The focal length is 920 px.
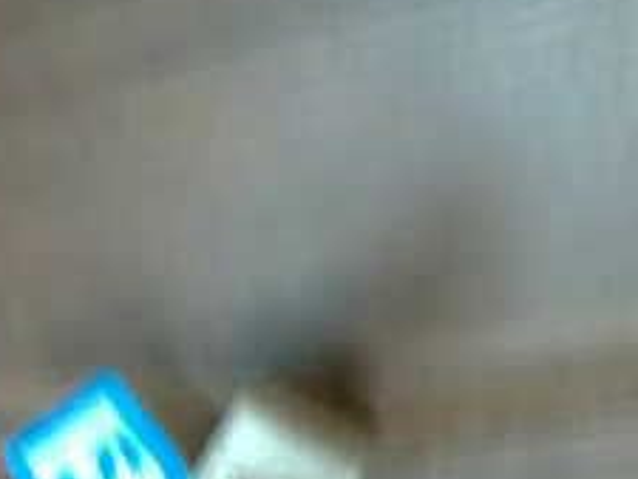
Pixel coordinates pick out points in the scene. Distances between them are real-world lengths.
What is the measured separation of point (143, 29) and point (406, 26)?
6.3 centimetres

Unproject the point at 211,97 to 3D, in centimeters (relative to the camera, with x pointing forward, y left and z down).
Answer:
(23.1, 2.4, -3.4)

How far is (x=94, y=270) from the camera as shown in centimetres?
23.7

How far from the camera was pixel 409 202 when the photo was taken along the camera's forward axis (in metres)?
0.225

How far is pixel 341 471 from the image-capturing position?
199 millimetres

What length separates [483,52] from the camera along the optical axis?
0.727ft

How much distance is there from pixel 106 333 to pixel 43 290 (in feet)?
0.059

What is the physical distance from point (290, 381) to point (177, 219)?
48 millimetres

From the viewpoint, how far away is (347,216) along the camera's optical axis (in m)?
0.228

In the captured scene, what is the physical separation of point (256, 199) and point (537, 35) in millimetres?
79

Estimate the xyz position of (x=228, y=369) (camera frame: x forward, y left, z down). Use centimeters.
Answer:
(23.3, 2.1, 3.2)

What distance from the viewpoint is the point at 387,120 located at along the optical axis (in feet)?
0.739

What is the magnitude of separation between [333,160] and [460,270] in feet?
0.134

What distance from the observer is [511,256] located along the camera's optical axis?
22.2 centimetres

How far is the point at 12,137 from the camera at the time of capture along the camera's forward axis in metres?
0.238

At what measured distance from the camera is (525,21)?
0.721 feet

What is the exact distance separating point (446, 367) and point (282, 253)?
4.9cm

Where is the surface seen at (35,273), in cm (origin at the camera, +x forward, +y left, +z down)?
(23.9, 6.6, 0.8)
